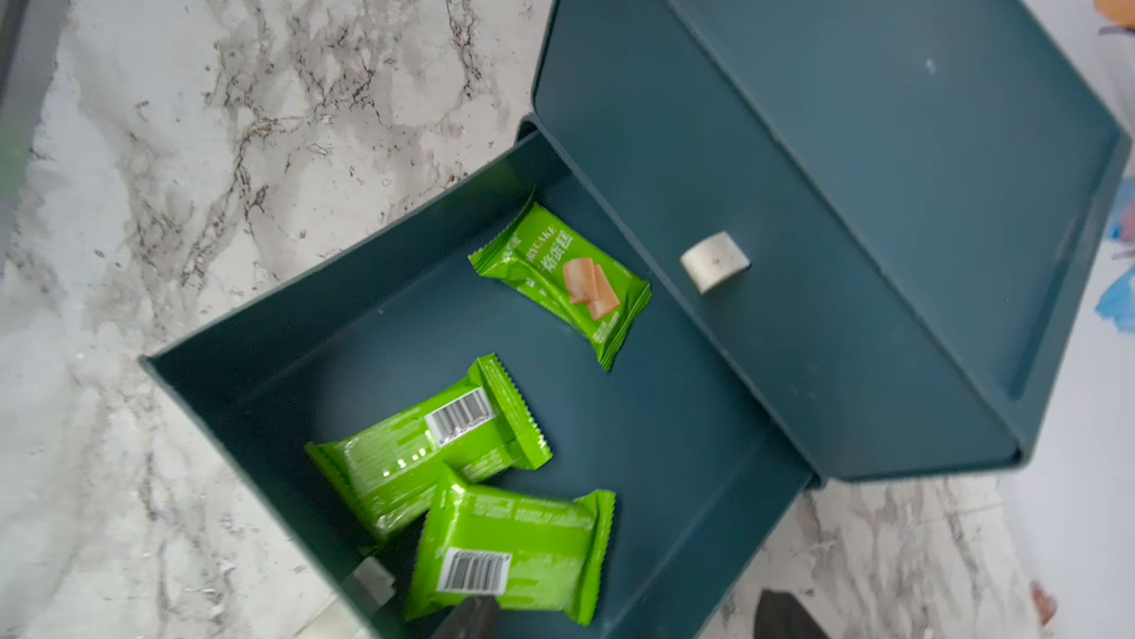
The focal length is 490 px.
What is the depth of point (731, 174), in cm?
14.7
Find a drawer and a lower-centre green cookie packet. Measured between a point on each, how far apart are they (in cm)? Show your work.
Drawer: at (382, 341), depth ≈ 21.8 cm
Lower-centre green cookie packet: at (510, 546), depth ≈ 19.4 cm
Difference in the image plane ≈ 9.9 cm
Depth difference = 21.8 - 19.4 = 2.4 cm
Total distance = sqrt(difference in the image plane^2 + depth difference^2) = sqrt(9.9^2 + 2.4^2) = 10.2 cm
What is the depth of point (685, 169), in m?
0.157
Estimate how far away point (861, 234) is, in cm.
13.3
